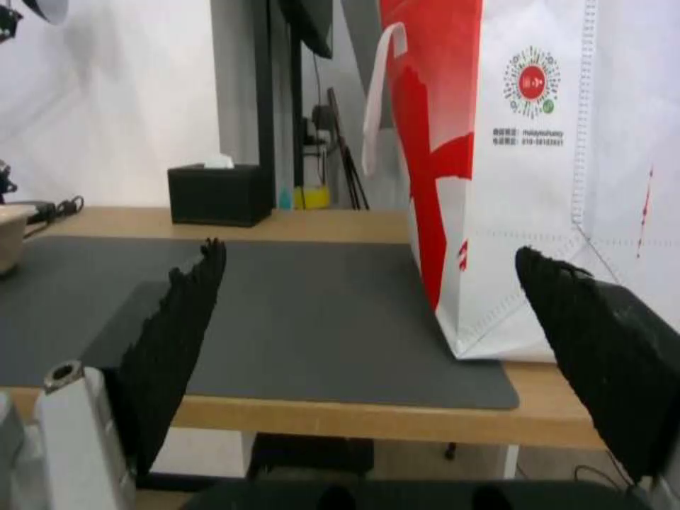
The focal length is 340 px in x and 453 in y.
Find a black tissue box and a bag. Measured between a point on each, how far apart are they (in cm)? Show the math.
Black tissue box: pixel (234, 197), depth ≈ 72.4 cm
Bag: pixel (537, 107), depth ≈ 28.0 cm
Offset in the image plane ≈ 38.5 cm
Depth offset = 72.4 - 28.0 = 44.4 cm
Total distance = √(offset in the image plane² + depth offset²) = √(38.5² + 44.4²) = 58.8 cm
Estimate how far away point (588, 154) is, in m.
0.279
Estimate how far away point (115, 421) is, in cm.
7.1
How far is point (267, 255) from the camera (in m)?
0.589
